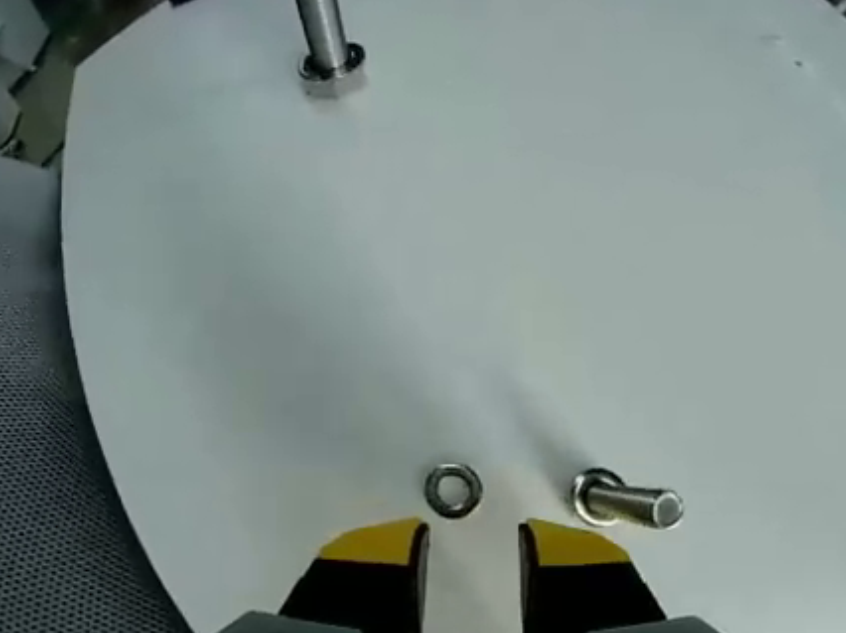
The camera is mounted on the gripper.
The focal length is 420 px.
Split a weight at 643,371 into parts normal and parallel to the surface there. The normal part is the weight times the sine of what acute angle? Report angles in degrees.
~90 degrees
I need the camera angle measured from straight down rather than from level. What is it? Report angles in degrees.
~20 degrees
